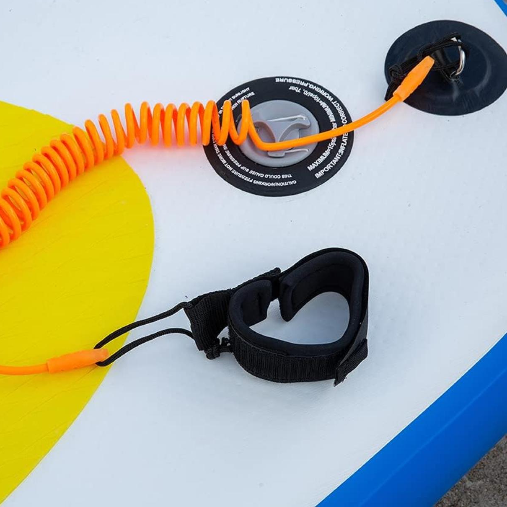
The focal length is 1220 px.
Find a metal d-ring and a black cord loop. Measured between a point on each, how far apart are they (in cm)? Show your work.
Metal d-ring: at (460, 61), depth ≈ 96.6 cm
Black cord loop: at (437, 57), depth ≈ 97.8 cm
Difference across the image ≈ 1.7 cm
Depth difference = 97.8 - 96.6 = 1.2 cm
Total distance = √(difference across the image² + depth difference²) = √(1.7² + 1.2²) = 2.1 cm
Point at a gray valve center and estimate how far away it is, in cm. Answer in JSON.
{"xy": [280, 129], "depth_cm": 96.4}
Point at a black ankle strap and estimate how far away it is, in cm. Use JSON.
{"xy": [256, 310], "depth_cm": 89.1}
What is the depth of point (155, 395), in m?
0.886
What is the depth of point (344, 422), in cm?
87.1
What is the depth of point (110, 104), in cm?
100.0
